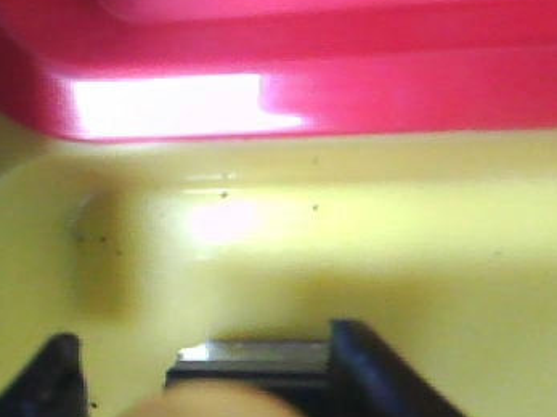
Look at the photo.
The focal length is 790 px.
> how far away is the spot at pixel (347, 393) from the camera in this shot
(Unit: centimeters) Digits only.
10.6
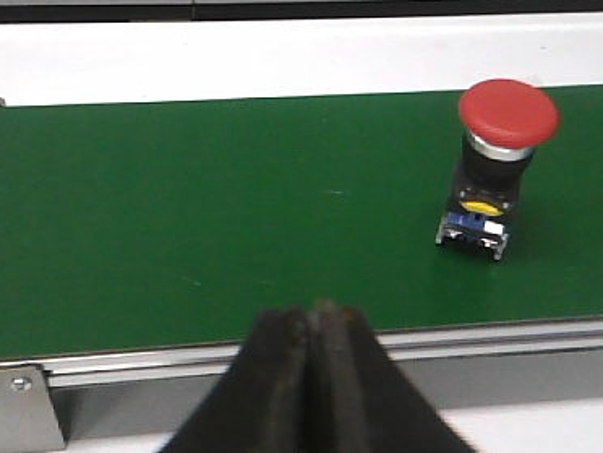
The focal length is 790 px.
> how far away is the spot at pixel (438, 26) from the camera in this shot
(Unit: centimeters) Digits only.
58.6
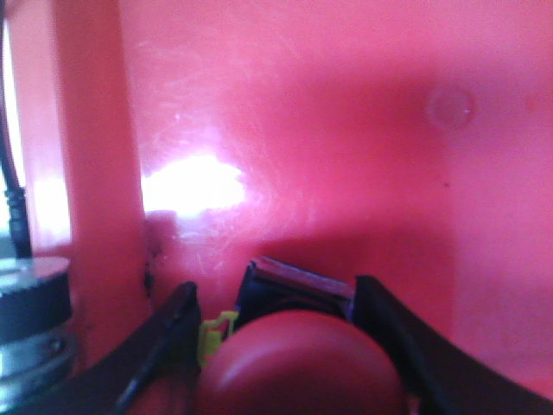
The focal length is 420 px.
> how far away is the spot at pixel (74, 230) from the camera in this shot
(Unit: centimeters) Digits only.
12.4
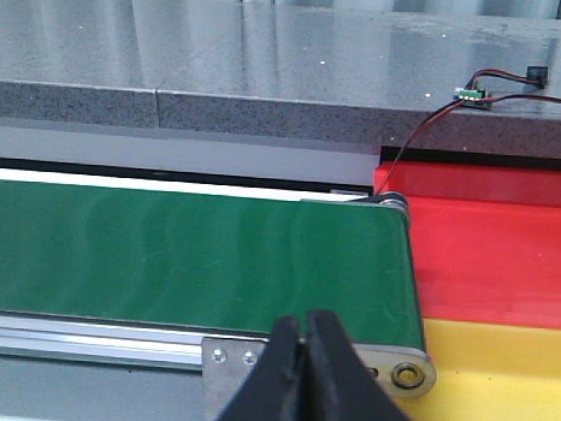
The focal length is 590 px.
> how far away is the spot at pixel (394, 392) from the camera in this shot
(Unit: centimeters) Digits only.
29.2
